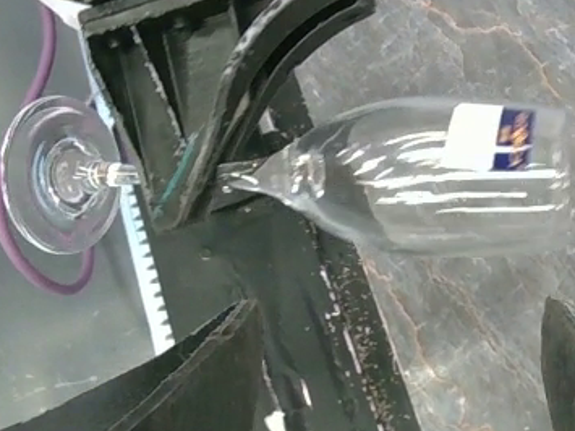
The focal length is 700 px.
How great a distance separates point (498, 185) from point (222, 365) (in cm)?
12.5

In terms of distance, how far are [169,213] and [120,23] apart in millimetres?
73

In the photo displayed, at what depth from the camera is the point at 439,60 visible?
543 mm

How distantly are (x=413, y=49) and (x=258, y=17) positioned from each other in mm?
334

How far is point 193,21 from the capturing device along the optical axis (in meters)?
0.27

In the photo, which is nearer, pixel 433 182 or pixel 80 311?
pixel 433 182

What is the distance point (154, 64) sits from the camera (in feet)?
0.90

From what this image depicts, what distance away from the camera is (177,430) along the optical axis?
9.7 centimetres

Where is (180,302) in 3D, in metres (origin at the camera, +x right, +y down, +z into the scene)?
(-0.072, 0.061, 0.509)

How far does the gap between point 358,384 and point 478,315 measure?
0.304 ft

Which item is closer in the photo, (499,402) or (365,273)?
(499,402)

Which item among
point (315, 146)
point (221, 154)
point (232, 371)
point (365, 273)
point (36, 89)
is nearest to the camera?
point (232, 371)

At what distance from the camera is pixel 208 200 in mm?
295

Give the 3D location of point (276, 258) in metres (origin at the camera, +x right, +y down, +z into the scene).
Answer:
(-0.006, 0.031, 0.507)

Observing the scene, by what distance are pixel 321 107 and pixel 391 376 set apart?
0.710ft

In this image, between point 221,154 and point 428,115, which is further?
point 221,154

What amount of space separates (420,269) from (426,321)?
0.123 ft

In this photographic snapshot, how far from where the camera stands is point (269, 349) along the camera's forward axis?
1.582 ft

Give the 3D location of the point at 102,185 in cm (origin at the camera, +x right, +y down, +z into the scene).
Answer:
(-8.0, -1.3, 33.1)

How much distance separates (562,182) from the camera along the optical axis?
0.21 meters

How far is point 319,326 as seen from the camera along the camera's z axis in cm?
48.0

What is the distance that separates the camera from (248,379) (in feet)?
0.46

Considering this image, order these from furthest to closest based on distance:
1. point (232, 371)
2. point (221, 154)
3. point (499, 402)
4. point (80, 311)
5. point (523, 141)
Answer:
1. point (80, 311)
2. point (499, 402)
3. point (221, 154)
4. point (523, 141)
5. point (232, 371)
